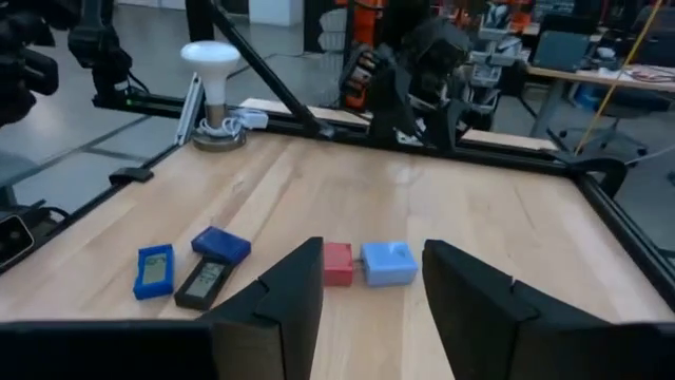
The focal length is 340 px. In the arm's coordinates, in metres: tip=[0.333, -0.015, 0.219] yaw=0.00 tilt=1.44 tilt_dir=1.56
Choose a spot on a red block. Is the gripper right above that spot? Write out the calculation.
Red block: pixel (338, 263)
Spot straight below the gripper: below the picture
Gap right in the picture ≈ 0.002 m
Gap up in the picture ≈ 0.202 m
Picture right, in the arm's axes = (cos(yaw), sin(yaw)) = (cos(0.00), sin(0.00)) = (1.000, 0.000)
Picture up, in the arm's axes = (-sin(yaw), cos(yaw)) = (0.000, 1.000)
Move = gap right * picture right + gap up * picture up = 0.002 * (1.000, 0.000) + 0.202 * (0.000, 1.000) = (0.002, 0.202) m
New position = tip + move = (0.333, -0.015) + (0.002, 0.202) = (0.335, 0.187) m
Length of the move = sqrt(0.002^2 + 0.202^2) = 0.202 m
Lined up (within 0.02 m)? 0.202 >= 0.02, so no
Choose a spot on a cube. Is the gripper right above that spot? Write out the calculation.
Cube: pixel (389, 263)
Spot straight below the gripper: below the picture
Gap right in the picture ≈ 0.059 m
Gap up in the picture ≈ 0.208 m
Picture right, in the arm's axes = (cos(yaw), sin(yaw)) = (cos(0.00), sin(0.00)) = (1.000, 0.000)
Picture up, in the arm's axes = (-sin(yaw), cos(yaw)) = (0.000, 1.000)
Move = gap right * picture right + gap up * picture up = 0.059 * (1.000, 0.000) + 0.208 * (0.000, 1.000) = (0.059, 0.208) m
New position = tip + move = (0.333, -0.015) + (0.059, 0.208) = (0.392, 0.193) m
Length of the move = sqrt(0.059^2 + 0.208^2) = 0.216 m
Lined up (within 0.02 m)? 0.216 >= 0.02, so no
